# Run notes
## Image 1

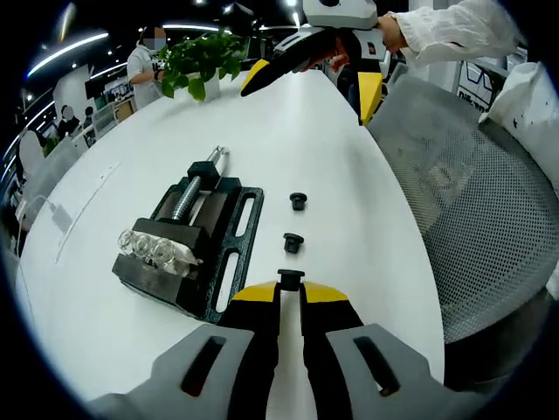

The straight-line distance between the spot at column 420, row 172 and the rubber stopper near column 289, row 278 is 24.4 cm.
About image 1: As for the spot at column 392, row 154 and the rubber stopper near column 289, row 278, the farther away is the spot at column 392, row 154.
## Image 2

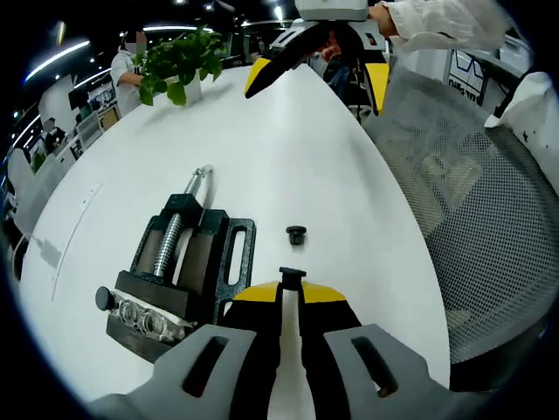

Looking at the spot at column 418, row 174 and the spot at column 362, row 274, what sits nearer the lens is the spot at column 362, row 274.
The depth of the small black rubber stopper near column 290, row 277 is 11.8 cm.
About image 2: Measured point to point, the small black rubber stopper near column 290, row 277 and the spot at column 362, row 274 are 7.1 cm apart.
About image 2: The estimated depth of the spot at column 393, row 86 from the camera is 24.6 cm.
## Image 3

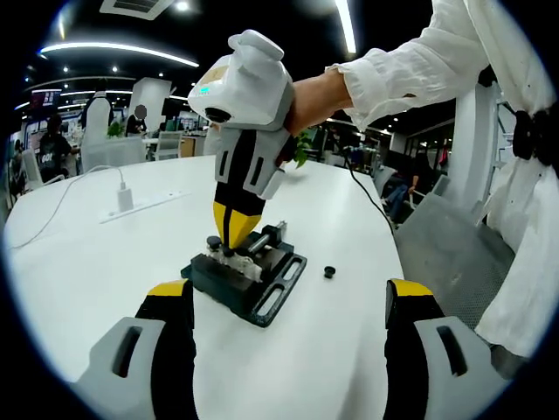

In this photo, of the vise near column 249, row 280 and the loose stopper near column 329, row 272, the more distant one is the loose stopper.
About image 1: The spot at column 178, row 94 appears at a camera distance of 87.2 cm.
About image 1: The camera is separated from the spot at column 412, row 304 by 12.0 cm.
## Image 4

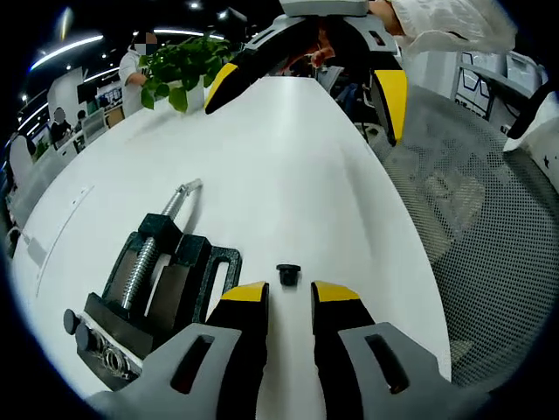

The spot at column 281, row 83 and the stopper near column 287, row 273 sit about 116.9 cm from each other.
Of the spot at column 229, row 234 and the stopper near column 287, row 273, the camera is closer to the stopper near column 287, row 273.
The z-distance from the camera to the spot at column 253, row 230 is 17.0 cm.
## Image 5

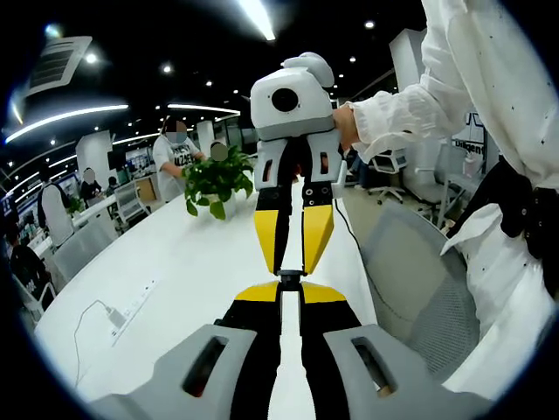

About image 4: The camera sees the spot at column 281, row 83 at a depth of 97.4 cm.
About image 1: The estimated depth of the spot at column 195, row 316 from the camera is 11.0 cm.
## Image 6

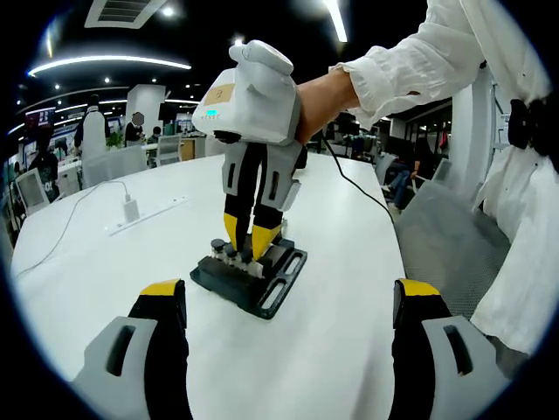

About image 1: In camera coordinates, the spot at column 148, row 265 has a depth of 10.3 cm.
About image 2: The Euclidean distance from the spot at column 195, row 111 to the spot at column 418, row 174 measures 57.7 cm.
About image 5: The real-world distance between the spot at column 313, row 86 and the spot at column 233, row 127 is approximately 598.1 cm.
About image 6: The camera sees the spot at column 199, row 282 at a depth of 22.5 cm.
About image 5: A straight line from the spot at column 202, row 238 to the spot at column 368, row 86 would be 473.1 cm long.
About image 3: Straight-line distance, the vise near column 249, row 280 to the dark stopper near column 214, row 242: 6.0 cm.
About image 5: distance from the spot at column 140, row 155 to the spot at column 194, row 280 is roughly 605.9 cm
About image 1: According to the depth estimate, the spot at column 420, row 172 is 22.1 cm from the camera.
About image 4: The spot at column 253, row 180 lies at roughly 23.0 cm from the camera.
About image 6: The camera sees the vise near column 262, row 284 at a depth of 21.9 cm.
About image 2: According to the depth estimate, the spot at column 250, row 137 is 31.6 cm from the camera.
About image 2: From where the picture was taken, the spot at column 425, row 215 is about 18.9 cm away.
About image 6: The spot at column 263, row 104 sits 10.8 cm from the camera.
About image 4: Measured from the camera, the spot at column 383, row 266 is 14.1 cm away.
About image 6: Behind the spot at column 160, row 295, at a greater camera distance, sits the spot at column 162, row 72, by 331.0 cm.
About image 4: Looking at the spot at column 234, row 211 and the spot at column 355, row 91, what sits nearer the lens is the spot at column 234, row 211.
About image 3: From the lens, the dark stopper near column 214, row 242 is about 20.2 cm away.
